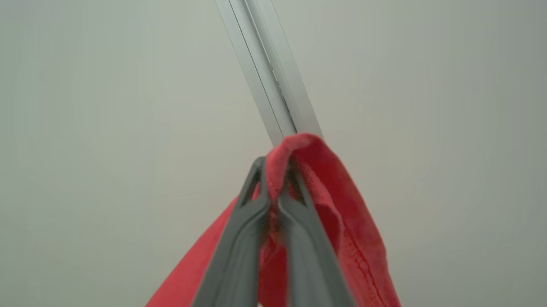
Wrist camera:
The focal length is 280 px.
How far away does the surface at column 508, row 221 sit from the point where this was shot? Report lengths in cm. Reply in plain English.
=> The camera is separated from the surface at column 508, row 221 by 31.4 centimeters.
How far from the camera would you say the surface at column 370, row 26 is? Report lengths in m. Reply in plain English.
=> The z-distance from the camera to the surface at column 370, row 26 is 0.327 meters.
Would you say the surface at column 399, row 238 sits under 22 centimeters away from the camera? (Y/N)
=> N.
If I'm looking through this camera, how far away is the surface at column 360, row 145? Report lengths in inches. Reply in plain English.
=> The estimated depth of the surface at column 360, row 145 from the camera is 13.8 inches.
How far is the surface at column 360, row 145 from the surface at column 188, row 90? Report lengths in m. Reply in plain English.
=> A string stretched from the surface at column 360, row 145 to the surface at column 188, row 90 would measure 0.265 meters.
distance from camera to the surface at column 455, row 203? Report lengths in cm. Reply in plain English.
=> In this image, the depth of the surface at column 455, row 203 is roughly 32.8 centimeters.
